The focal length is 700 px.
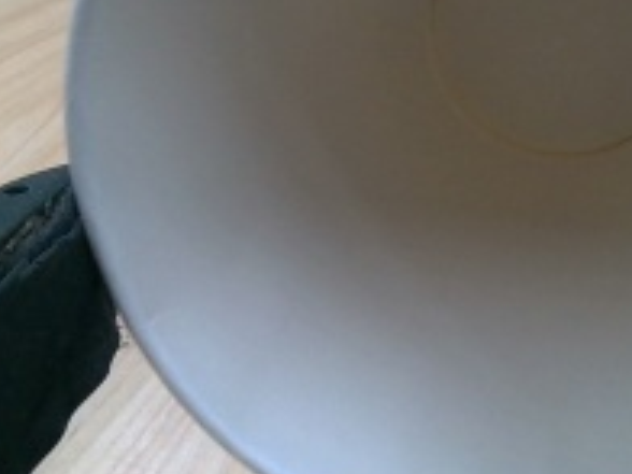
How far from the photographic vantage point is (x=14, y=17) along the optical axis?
20.25 inches

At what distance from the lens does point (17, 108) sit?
41.8cm

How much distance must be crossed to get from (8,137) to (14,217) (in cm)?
35.2

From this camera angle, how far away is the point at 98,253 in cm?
7.3

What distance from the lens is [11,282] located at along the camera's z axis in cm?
6.7

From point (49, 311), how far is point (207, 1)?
0.120ft

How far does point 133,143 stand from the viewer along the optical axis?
7.6 centimetres

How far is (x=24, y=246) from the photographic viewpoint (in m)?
0.070

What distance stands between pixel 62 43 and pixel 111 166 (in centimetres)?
46.4

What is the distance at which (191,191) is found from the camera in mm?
83

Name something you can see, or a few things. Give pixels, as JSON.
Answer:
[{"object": "cup", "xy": [530, 191]}]

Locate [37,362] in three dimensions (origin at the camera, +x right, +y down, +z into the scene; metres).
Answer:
(-0.027, 0.012, 0.072)

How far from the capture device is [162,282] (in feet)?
0.255

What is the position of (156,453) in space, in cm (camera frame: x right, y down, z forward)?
(-5.4, 7.4, 25.4)
